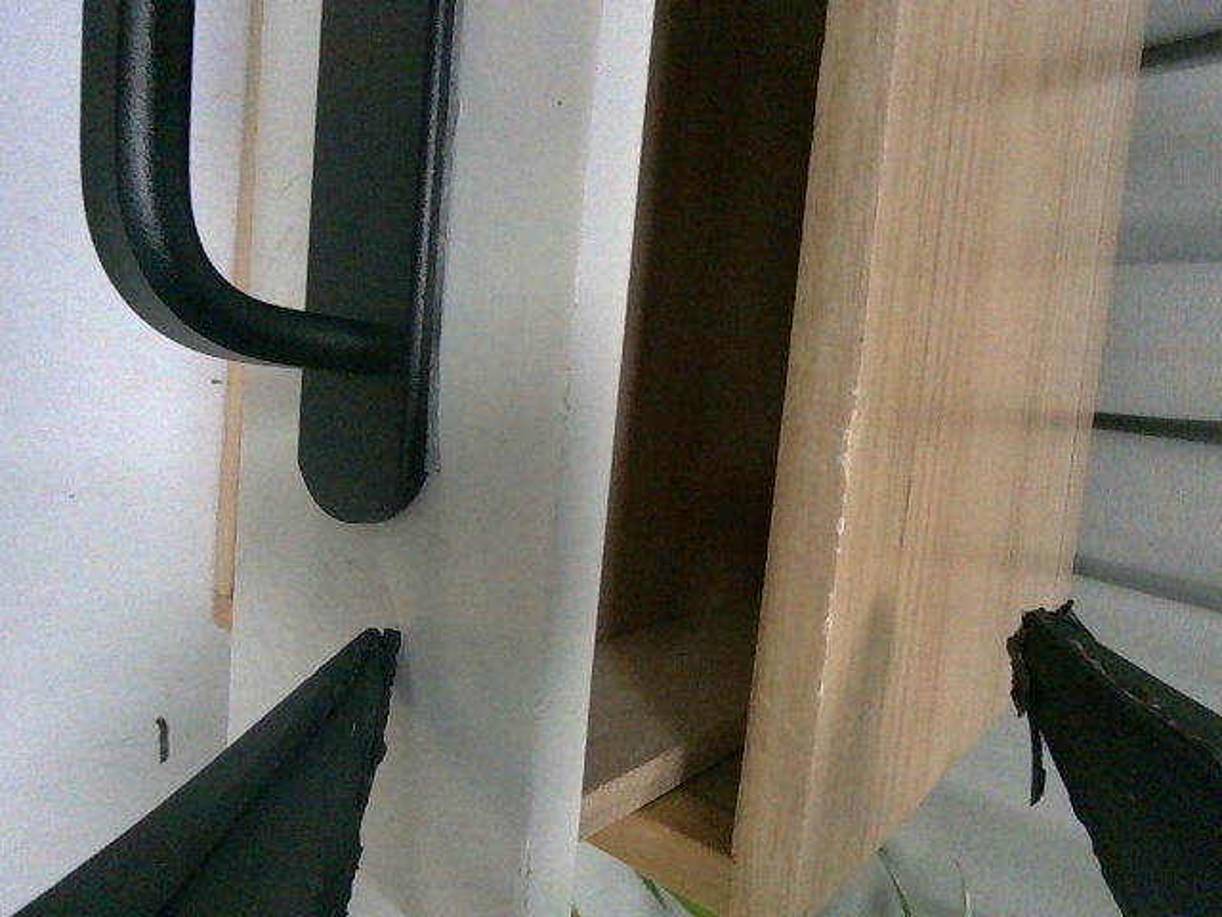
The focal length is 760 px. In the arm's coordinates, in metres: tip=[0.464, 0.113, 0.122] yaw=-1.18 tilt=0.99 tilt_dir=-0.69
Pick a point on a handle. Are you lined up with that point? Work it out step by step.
Handle: pixel (138, 39)
Spot straight below the gripper: (82, 485)
Offset right in the picture: about -0.051 m (measured in the arm's xy plane; from this camera angle, the point appears right of the landing spot)
Offset up in the picture: about 0.063 m
Picture right, in the arm's axes = (cos(yaw), sin(yaw)) = (cos(-1.18), sin(-1.18)) = (0.381, -0.925)
Picture up, in the arm's axes = (-sin(yaw), cos(yaw)) = (0.925, 0.381)
Move = offset right * picture right + offset up * picture up = -0.051 * (0.381, -0.925) + 0.063 * (0.925, 0.381) = (0.039, 0.071) m
Target = tip + move = (0.464, 0.113) + (0.039, 0.071) = (0.503, 0.184) m
Length of the move = sqrt(0.039^2 + 0.071^2) = 0.081 m
Lined up (within 0.02 m)? 0.081 >= 0.02, so no
